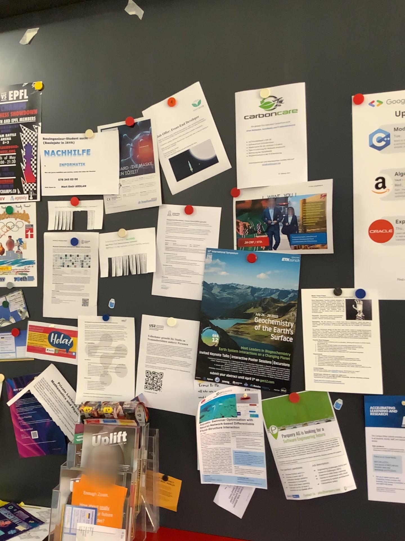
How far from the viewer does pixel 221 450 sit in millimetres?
1381

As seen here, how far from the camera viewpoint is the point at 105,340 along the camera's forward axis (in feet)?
4.96

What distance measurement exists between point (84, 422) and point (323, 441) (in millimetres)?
743

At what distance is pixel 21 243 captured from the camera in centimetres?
162

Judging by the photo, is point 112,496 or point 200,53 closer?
point 112,496

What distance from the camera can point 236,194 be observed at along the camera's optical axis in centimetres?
139

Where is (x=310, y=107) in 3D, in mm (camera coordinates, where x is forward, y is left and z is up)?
(1326, -320, 462)

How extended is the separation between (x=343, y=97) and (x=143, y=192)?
0.67 meters

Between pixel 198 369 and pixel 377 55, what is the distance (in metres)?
1.06

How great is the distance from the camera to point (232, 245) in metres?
1.39

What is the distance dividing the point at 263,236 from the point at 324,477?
716mm

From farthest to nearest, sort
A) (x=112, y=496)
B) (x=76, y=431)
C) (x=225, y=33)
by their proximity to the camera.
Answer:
(x=76, y=431)
(x=225, y=33)
(x=112, y=496)

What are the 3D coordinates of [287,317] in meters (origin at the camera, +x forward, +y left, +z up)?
(1.35, -0.26, -0.16)

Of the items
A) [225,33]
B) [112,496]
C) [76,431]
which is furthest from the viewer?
[76,431]

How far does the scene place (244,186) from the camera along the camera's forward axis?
1381mm

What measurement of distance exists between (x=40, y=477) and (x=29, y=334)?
501 mm

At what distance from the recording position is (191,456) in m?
1.42

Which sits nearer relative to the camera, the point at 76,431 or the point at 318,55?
the point at 318,55

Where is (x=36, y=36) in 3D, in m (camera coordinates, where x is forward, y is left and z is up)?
(1.60, 0.59, 0.81)

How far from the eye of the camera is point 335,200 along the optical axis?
130 centimetres

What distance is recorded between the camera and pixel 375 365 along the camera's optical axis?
1.26m

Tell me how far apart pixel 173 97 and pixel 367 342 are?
0.96 meters

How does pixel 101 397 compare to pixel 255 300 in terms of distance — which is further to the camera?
pixel 101 397
